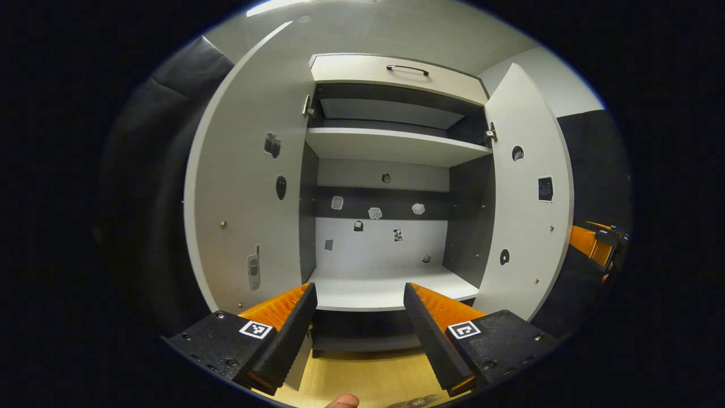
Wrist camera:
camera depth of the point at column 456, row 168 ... 57 cm
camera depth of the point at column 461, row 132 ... 50 cm
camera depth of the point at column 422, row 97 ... 39 cm
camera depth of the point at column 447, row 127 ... 57 cm
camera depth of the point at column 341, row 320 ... 49 cm
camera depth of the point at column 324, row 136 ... 39 cm
